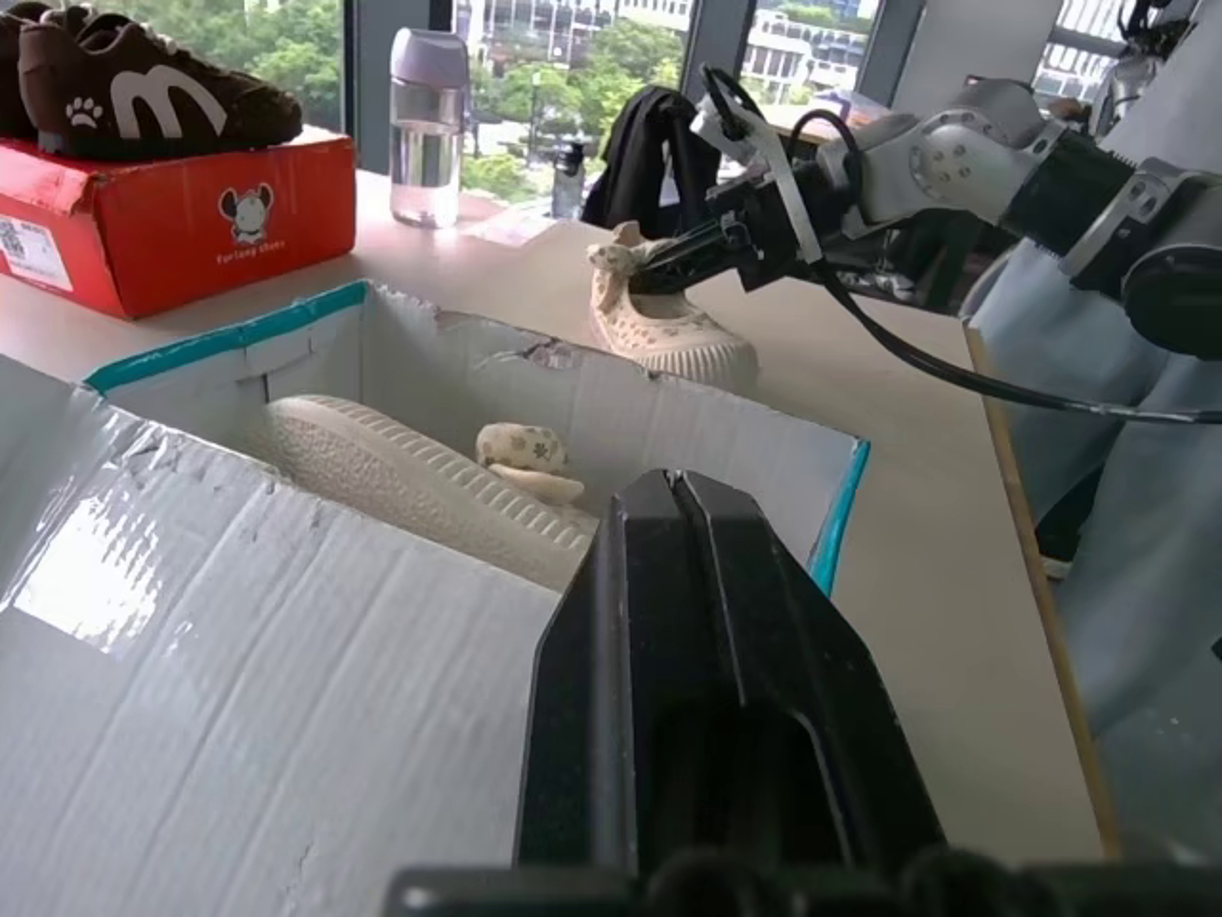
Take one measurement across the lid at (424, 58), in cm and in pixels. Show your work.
True size ≈ 5.9 cm
Endpoints: (393, 55), (467, 63)
Size in pixels = √((467 − 393)² + (63 − 55)²) = 74 px
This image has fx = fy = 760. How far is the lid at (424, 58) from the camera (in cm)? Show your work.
Distance from the camera = focal length × true size / size in pixels = 760 × 5.9 / 74 = 60.6 cm
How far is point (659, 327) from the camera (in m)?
0.424
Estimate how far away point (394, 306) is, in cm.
29.0
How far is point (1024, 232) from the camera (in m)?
0.379
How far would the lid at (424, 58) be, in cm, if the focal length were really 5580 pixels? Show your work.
Distance from the camera = focal length × true size / size in pixels = 5580 × 5.9 / 74 = 444.9 cm
